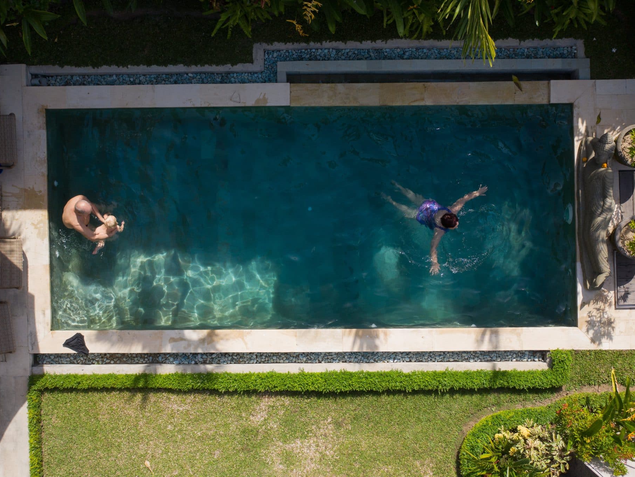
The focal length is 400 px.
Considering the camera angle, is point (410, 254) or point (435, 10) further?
point (410, 254)

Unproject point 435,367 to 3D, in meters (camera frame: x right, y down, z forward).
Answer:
(2.40, 2.63, 8.00)

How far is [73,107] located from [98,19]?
5.95ft

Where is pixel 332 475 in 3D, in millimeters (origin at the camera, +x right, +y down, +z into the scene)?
(301, 4802, 8011)

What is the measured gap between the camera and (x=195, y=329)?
8.10 m

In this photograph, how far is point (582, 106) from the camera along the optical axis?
781 centimetres

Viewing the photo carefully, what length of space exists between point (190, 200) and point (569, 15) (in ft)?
26.3

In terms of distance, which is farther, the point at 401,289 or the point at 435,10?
the point at 401,289

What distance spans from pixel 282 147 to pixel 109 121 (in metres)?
3.58

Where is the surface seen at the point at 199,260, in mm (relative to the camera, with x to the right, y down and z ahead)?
(-2511, 474, 8480)

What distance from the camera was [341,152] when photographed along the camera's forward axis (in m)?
8.34

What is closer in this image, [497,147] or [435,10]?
[435,10]

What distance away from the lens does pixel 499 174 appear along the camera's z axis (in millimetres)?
8279

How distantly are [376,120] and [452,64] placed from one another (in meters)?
1.84

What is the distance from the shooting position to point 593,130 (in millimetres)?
7863

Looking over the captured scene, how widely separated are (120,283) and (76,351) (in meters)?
1.51

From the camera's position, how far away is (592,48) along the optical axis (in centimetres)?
786

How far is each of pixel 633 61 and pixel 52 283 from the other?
41.6 ft

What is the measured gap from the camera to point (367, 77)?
827 cm

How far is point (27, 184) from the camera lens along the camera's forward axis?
8092mm

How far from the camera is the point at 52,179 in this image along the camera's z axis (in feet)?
26.9
